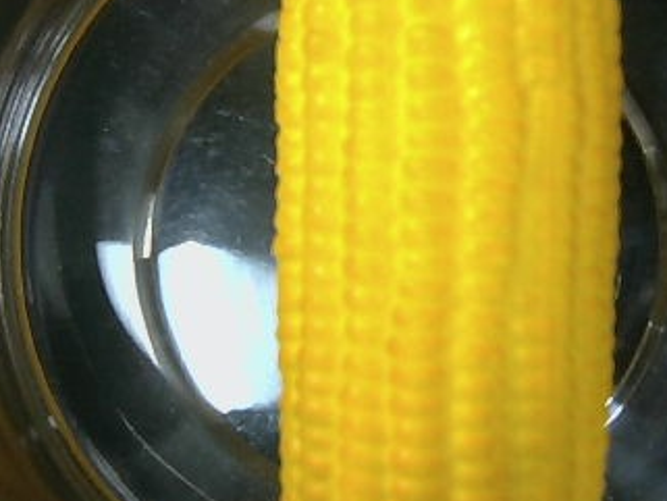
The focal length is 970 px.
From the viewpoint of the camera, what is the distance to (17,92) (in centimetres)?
21.0

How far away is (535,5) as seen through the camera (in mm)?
131

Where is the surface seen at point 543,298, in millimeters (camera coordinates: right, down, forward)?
(29, 7, 133)

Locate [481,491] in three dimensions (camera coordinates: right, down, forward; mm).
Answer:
(20, 33, 133)

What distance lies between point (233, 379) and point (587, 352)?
0.401 feet

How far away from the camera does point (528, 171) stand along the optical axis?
13.1 cm

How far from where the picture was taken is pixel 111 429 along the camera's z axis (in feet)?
0.756

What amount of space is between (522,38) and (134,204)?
0.129 metres

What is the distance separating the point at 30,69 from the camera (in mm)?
210

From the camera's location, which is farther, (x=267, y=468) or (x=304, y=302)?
(x=267, y=468)

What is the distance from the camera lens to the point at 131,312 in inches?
9.39

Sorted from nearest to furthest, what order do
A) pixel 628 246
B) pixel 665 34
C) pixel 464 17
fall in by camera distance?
pixel 464 17, pixel 665 34, pixel 628 246

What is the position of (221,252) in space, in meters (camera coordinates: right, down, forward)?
(-0.028, 0.000, 0.240)

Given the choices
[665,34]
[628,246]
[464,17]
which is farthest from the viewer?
[628,246]

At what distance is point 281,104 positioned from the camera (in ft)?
0.475

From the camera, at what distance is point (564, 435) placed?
13.6cm

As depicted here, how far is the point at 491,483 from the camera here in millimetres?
133

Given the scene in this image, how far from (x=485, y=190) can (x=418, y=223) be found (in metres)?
0.010

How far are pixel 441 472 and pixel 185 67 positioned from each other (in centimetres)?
13.2

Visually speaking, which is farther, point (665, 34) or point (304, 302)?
point (665, 34)

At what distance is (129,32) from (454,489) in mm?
136

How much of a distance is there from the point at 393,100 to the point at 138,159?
115mm

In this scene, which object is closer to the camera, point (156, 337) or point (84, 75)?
point (84, 75)
